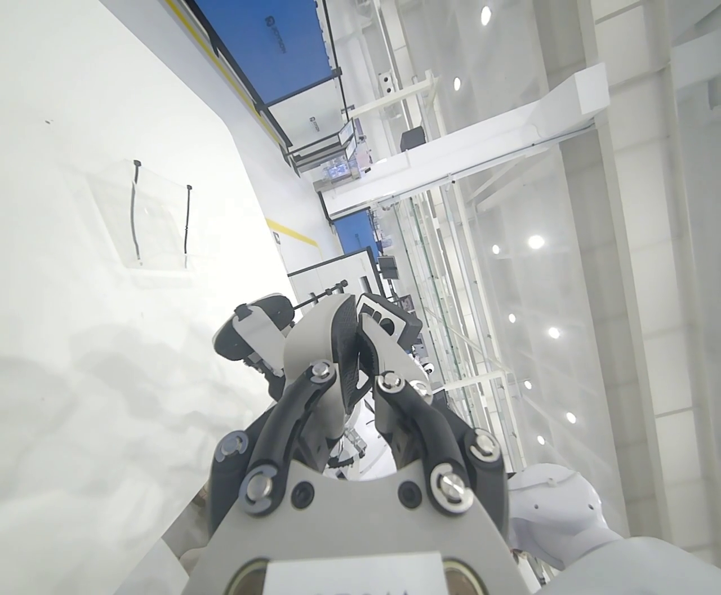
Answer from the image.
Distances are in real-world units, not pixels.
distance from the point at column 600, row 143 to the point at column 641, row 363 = 2.6 meters
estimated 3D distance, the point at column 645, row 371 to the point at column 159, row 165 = 4.7 meters
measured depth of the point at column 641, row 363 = 3.0 meters
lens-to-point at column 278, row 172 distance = 2.0 meters
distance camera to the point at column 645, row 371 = 3.0 meters
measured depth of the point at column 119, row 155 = 0.3 meters
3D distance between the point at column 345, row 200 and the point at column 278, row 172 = 1.2 meters
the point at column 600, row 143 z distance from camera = 2.7 meters
